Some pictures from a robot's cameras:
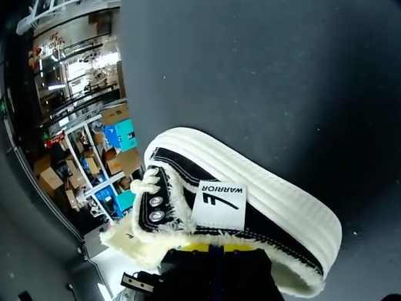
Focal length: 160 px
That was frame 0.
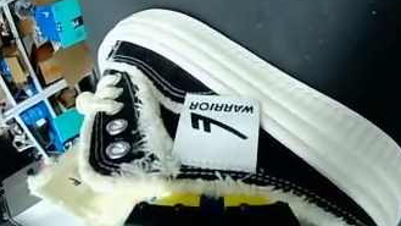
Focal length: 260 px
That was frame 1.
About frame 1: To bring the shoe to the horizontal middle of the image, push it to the left.
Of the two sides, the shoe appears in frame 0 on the right.
